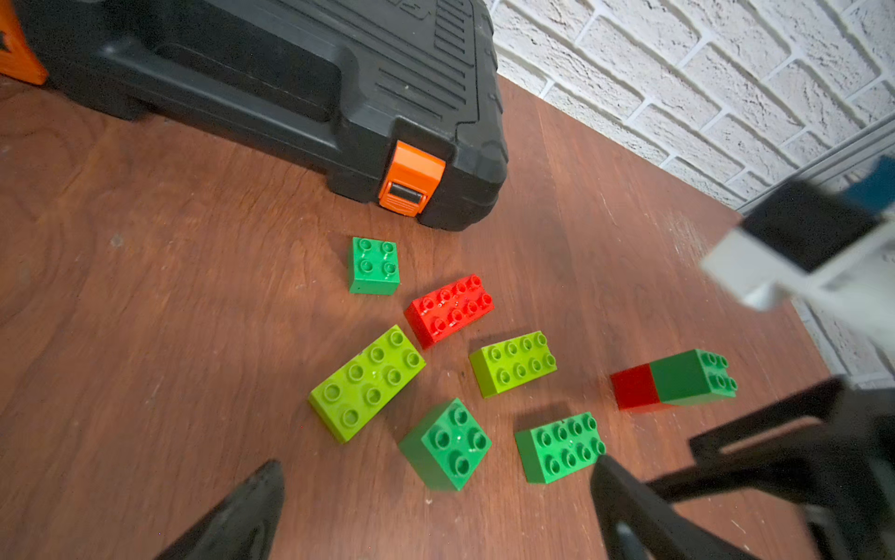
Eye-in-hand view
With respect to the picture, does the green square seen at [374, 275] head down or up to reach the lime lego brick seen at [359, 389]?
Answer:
Down.
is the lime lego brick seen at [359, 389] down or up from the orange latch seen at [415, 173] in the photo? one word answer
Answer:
Down.
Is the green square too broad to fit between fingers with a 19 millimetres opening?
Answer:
Yes.
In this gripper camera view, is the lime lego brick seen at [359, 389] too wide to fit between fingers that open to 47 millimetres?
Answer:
No.
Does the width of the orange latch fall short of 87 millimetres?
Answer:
Yes.
